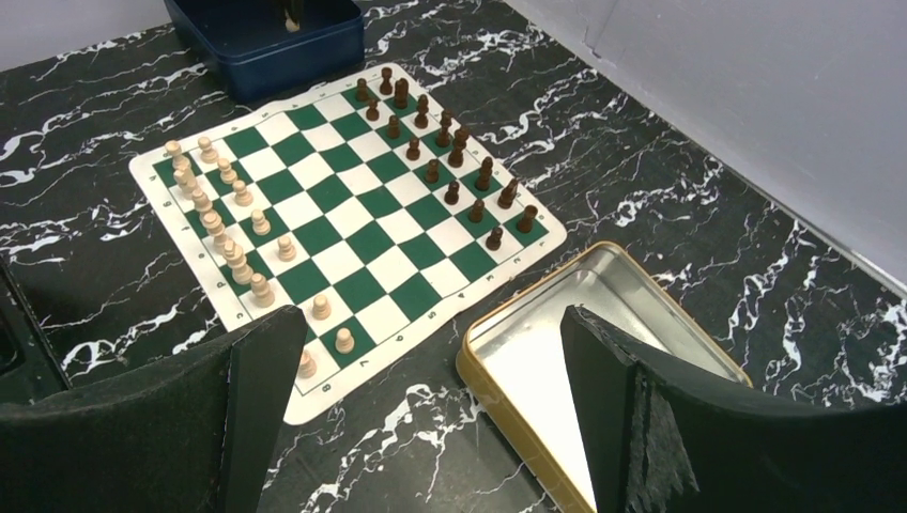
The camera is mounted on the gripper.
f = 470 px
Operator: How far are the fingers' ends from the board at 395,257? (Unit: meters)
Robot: 0.311 meters.
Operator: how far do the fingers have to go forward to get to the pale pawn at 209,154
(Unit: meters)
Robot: 0.314 meters.
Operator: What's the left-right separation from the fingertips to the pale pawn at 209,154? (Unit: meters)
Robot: 0.243 meters to the left.
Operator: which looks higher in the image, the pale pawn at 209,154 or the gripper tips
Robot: The pale pawn at 209,154.
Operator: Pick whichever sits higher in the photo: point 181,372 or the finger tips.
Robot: The finger tips.
